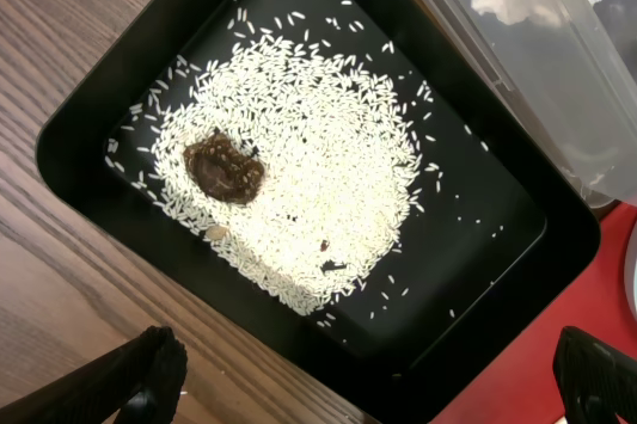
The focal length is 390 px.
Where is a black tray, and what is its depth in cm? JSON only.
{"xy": [412, 352], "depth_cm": 28.2}
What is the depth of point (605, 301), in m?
0.30
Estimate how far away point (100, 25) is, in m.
0.20
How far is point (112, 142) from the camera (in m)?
0.22
